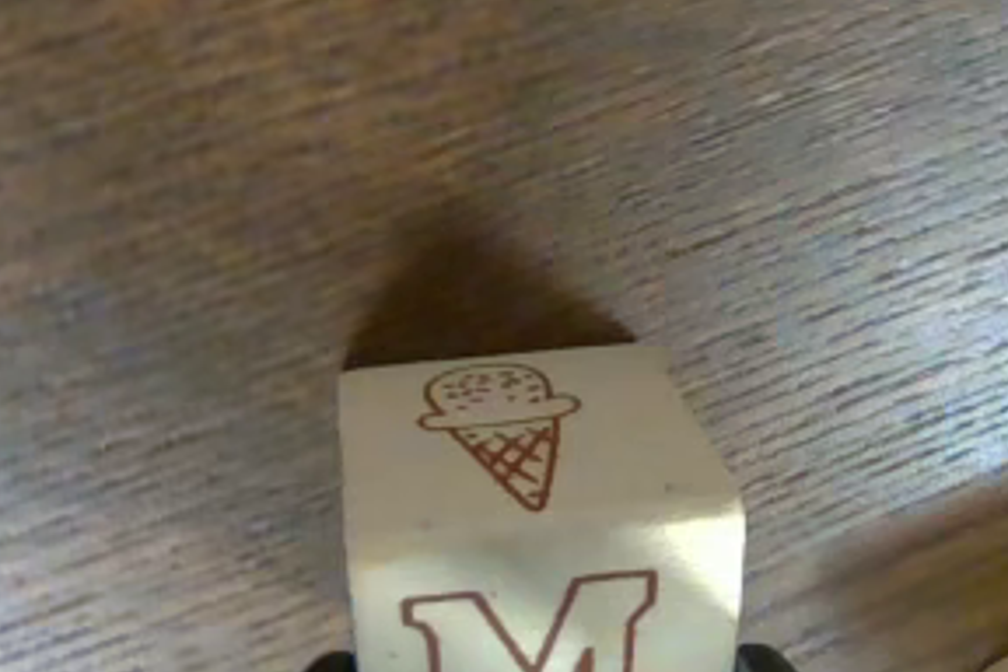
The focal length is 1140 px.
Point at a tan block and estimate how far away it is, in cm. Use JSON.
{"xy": [540, 495], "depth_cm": 8.8}
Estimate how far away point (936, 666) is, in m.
0.14
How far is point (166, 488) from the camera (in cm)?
11.0
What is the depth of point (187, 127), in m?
0.10
